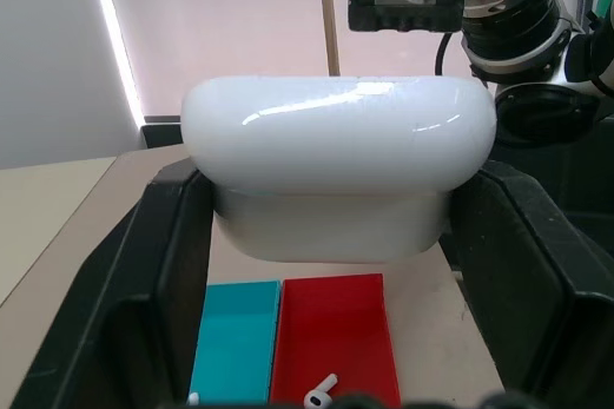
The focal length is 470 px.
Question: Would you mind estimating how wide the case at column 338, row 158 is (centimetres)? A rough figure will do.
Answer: 5 cm

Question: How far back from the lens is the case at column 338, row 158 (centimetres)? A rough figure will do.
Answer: 8 cm

